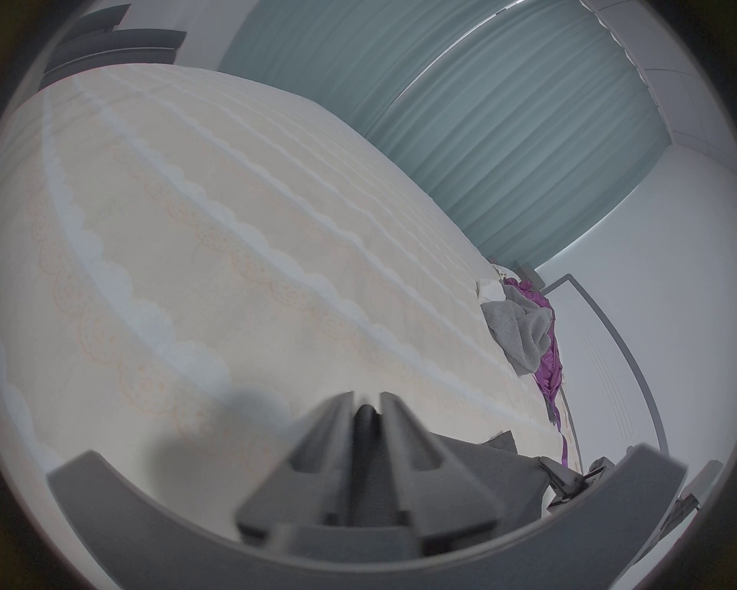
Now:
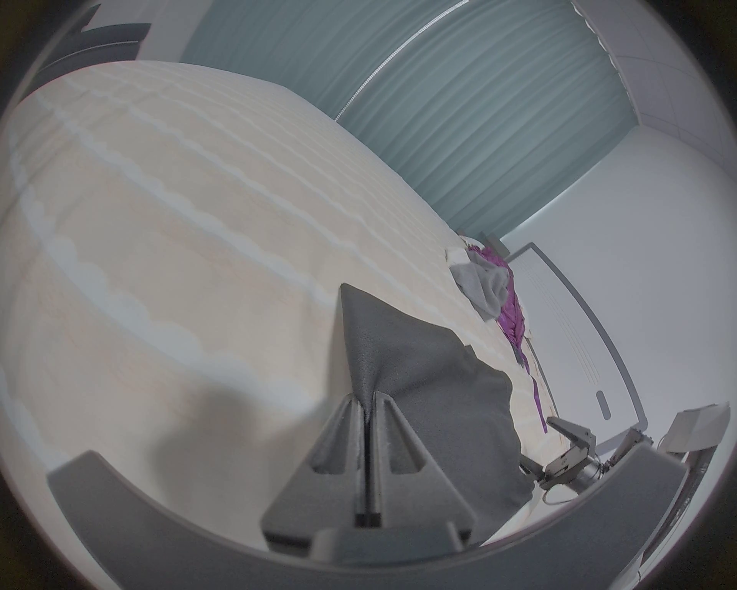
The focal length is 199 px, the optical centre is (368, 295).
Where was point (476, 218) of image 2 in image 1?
[510, 246]
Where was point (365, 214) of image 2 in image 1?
[369, 232]
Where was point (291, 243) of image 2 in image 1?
[198, 277]
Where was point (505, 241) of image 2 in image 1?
[540, 271]
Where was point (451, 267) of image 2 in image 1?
[483, 306]
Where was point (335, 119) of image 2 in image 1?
[365, 134]
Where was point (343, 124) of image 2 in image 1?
[373, 140]
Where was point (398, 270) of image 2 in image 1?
[405, 318]
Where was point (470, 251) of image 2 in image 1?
[506, 284]
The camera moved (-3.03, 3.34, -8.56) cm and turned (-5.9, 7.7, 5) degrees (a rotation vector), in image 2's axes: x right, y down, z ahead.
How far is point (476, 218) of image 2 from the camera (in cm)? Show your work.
In image 1: (510, 246)
Lens distortion: too large to triangulate
Depth by eye ~ 156.1 cm
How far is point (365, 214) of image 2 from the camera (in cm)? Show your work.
In image 1: (369, 232)
Lens distortion: small
Without the rotation = (369, 232) rotated by (5.9, -7.7, -5) degrees = (335, 209)
Shift in x = 335 - 365 = -30 px
Pixels from centre = 335 - 368 = -33 px
Depth = (focal length * move right - pixels from centre * move ahead) / shift = (199 * (-3.03) - (-33) * (-8.56)) / (-30) = (-602.97 - 282.48) / (-30) = -885.45 / (-30) = 29.5 cm
